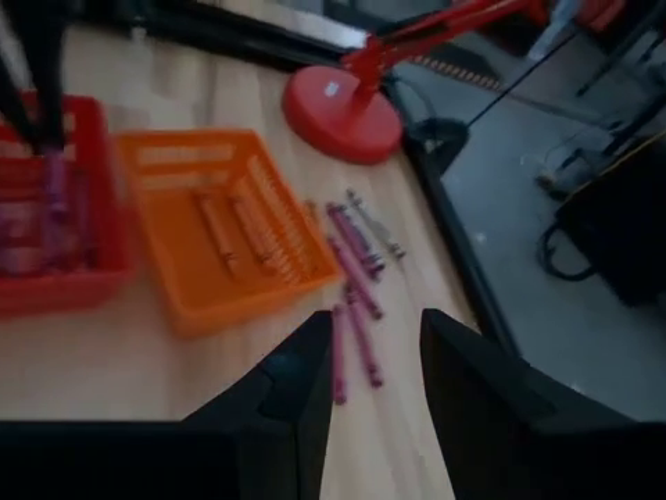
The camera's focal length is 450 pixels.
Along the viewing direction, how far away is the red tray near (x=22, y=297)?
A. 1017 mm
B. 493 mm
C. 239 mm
C
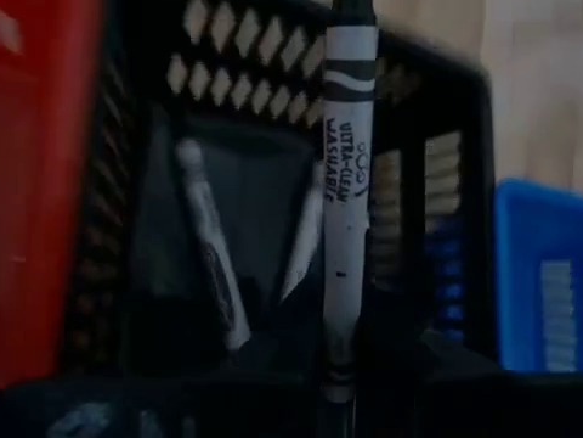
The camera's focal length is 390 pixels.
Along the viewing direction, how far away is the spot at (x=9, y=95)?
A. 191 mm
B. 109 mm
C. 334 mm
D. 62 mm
B
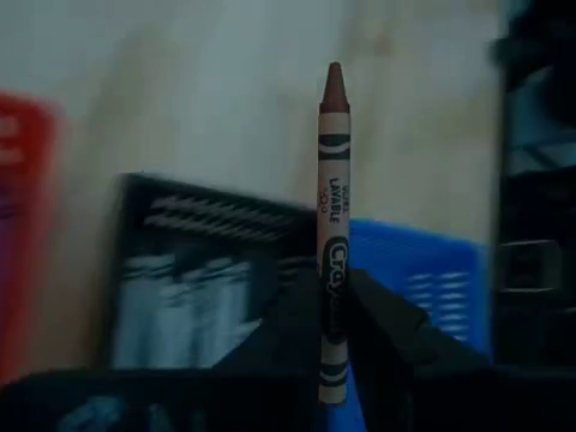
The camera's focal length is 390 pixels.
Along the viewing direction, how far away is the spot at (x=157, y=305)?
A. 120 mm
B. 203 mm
B
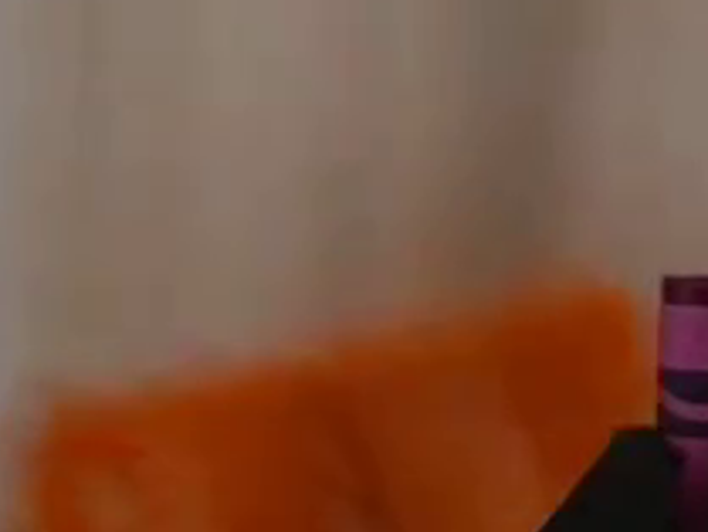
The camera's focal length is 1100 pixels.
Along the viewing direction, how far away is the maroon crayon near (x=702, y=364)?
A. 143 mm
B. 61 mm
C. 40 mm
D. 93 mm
D
